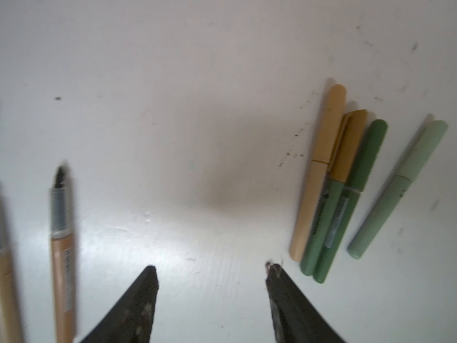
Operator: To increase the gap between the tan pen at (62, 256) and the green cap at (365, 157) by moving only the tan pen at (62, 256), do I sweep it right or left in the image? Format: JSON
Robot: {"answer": "left"}
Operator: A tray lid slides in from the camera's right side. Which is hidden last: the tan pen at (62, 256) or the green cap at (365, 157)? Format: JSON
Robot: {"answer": "the tan pen"}
